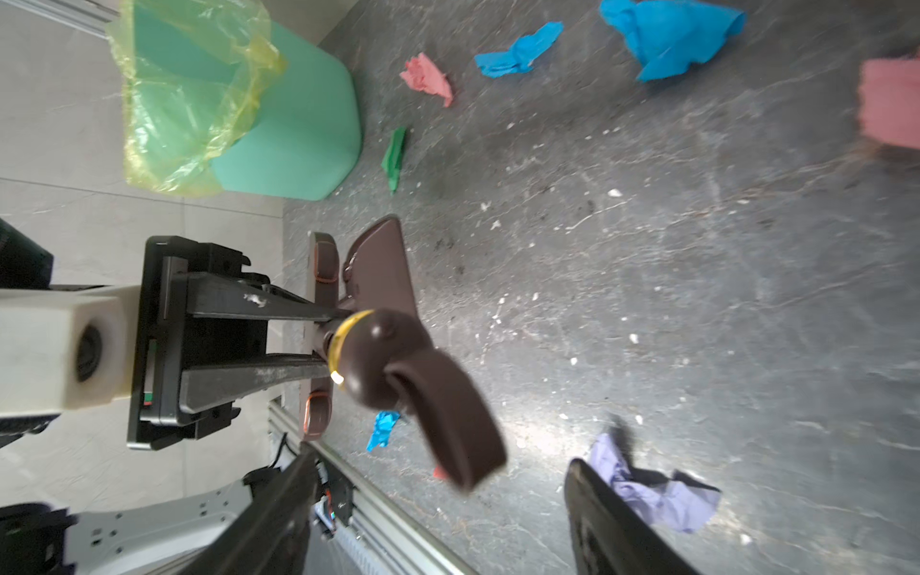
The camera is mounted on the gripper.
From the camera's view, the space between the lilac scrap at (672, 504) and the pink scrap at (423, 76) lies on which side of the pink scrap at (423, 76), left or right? right
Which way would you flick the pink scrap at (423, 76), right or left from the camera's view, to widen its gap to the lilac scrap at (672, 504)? left
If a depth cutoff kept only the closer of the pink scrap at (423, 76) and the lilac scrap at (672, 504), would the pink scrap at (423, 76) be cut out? yes
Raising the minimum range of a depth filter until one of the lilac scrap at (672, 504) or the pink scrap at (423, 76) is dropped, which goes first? the lilac scrap
